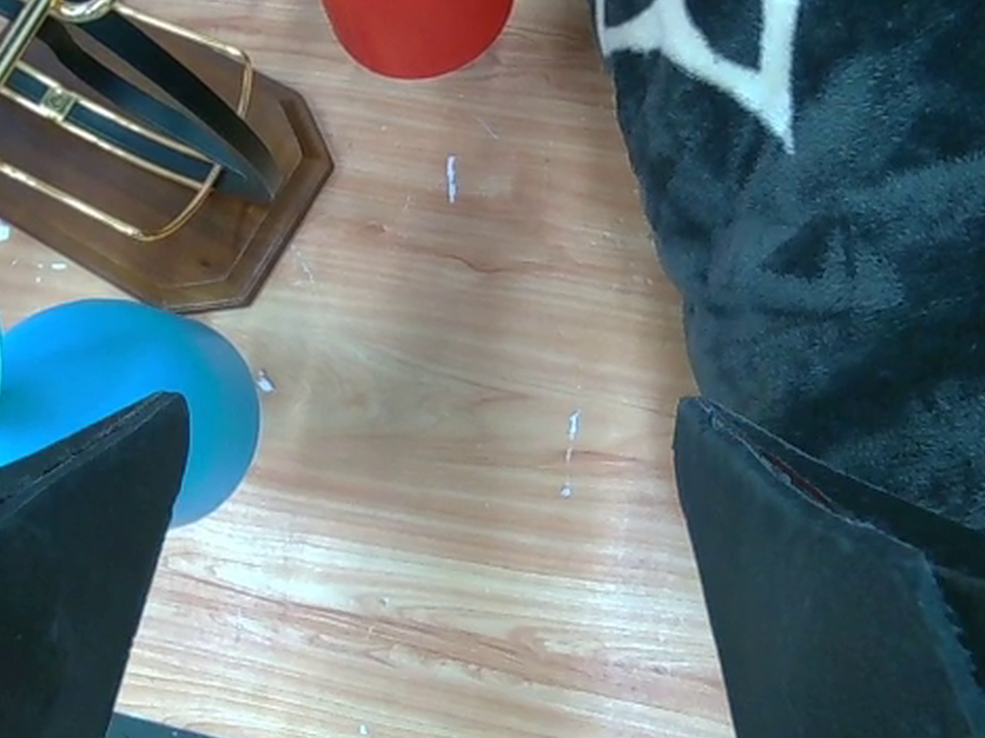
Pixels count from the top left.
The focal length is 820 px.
How far in front of the tool tip does the dark blanket at (870,13) sit along the tool axis, ignoring sideways offset in centimeters? Tell me briefly. Answer: Roughly 10.2 cm.
how far left or right do the fingers have to go to be in line with the dark blanket at (870,13)
Use centimeters. Reply in plain English. Answer: Roughly 10.6 cm to the right for the dark blanket at (870,13).
